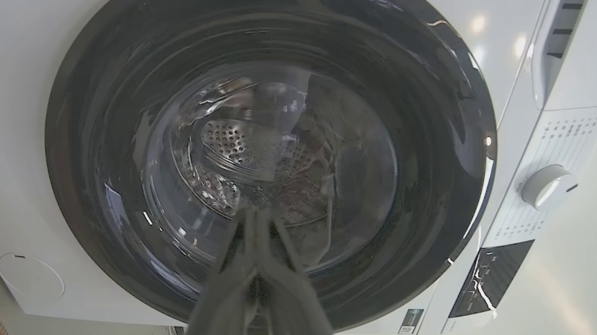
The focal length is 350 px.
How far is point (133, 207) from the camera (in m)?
0.417
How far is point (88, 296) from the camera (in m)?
0.560
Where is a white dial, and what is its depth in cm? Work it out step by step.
Location: (549, 185)
Opposite edges: (532, 205), (565, 168)
Size in the image = sqrt((565 - 532)**2 + (205 - 168)**2) = 50 px
True size ~ 4.8 cm
Depth = focal length * true size / size in the image = 350 * 4.8 / 50 = 33.6 cm
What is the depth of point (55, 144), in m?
0.358
